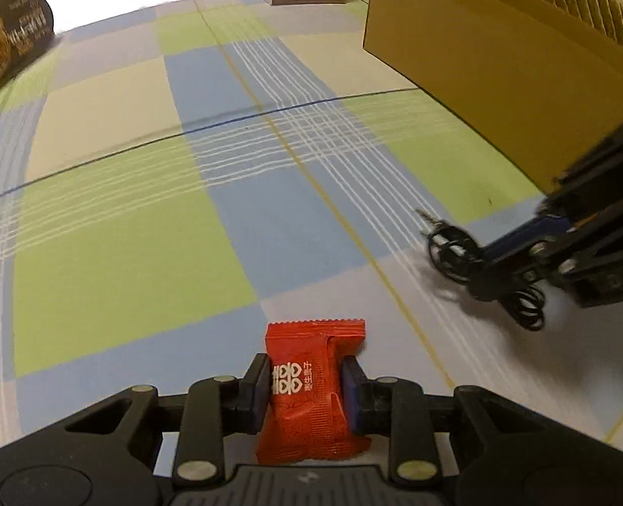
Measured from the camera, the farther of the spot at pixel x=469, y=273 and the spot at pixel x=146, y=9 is the spot at pixel x=146, y=9.
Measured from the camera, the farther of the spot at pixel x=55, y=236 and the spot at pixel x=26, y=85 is the spot at pixel x=26, y=85.
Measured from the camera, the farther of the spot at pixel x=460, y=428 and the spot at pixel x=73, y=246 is the spot at pixel x=73, y=246.
